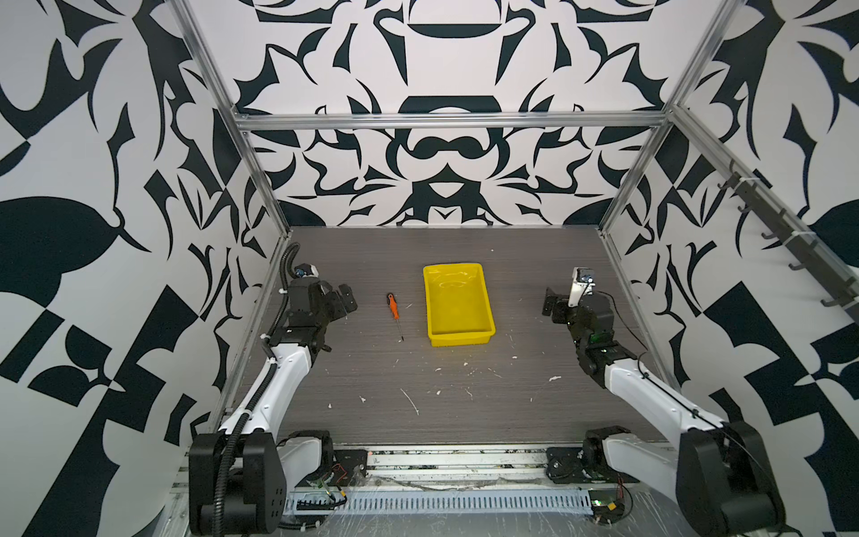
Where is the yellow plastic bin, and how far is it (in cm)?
(459, 307), 102.5 cm
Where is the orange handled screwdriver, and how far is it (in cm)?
(394, 309), 100.3 cm
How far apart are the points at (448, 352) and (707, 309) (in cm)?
64.5
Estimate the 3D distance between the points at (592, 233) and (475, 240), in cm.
43.1
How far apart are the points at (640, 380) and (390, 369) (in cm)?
57.8
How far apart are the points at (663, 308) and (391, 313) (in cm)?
78.4
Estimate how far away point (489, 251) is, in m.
1.172
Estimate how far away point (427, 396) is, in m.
0.859
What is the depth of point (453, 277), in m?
1.080
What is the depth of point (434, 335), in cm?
89.0
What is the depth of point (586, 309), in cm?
66.0
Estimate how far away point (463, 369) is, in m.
0.903
